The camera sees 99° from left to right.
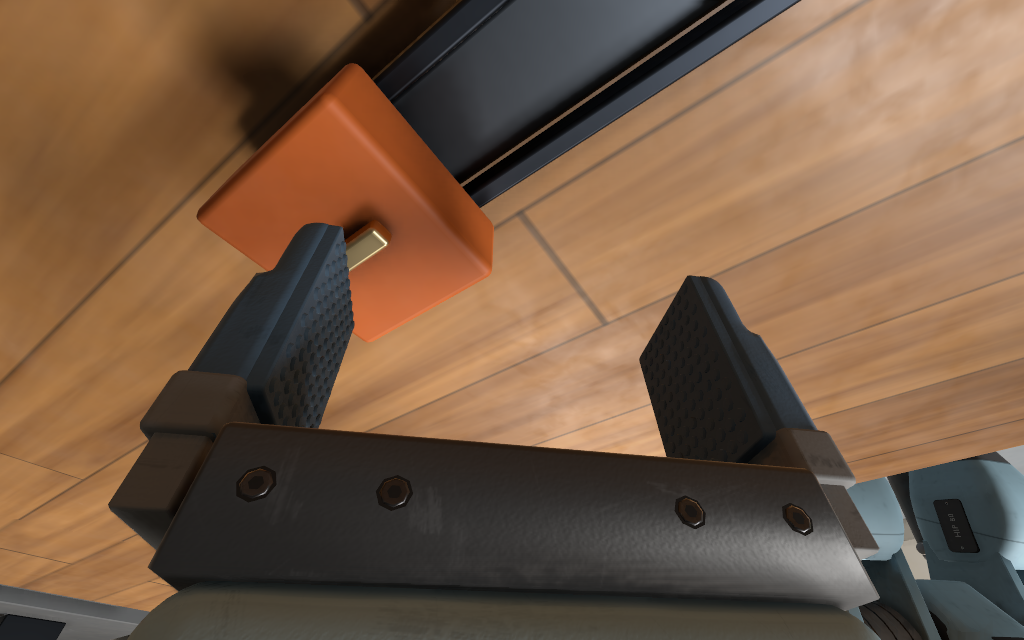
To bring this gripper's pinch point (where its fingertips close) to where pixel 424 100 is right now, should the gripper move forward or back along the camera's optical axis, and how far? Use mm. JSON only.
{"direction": "forward", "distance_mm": 60}

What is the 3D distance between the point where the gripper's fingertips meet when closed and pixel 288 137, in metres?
0.094

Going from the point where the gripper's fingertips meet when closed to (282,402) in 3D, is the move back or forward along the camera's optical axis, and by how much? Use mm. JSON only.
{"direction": "back", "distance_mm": 46}

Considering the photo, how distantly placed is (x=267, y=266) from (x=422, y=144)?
8.2 cm

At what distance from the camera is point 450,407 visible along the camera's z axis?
0.378 meters

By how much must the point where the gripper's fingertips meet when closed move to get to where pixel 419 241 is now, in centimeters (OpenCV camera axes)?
(-3.7, -2.6, 4.3)

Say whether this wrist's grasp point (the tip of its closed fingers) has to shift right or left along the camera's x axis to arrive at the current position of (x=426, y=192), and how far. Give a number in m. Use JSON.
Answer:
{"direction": "left", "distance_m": 0.032}

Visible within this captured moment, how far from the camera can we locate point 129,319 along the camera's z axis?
0.301 m

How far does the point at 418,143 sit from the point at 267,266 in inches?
3.20

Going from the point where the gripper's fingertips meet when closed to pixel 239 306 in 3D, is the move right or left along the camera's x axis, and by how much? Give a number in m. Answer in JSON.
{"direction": "left", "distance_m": 0.054}

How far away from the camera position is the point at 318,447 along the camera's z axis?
0.204ft

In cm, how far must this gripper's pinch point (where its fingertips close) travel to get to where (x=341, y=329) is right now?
4.9

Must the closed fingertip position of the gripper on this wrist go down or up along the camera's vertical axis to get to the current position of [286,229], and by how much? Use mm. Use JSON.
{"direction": "up", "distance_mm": 30}

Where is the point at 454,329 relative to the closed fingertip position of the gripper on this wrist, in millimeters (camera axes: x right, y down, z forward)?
(-41, 12, 179)

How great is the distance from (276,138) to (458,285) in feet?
0.278

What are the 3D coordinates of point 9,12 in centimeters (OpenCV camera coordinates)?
(-20.5, -12.6, 17.8)

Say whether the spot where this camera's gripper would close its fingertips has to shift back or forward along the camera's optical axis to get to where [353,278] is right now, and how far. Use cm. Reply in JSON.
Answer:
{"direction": "forward", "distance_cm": 5.6}

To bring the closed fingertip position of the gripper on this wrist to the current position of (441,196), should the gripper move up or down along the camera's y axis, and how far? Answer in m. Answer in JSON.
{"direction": "up", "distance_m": 0.044}

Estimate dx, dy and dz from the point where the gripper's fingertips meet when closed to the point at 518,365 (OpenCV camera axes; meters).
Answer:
(0.005, 0.041, 0.208)

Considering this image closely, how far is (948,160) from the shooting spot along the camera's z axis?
225 mm
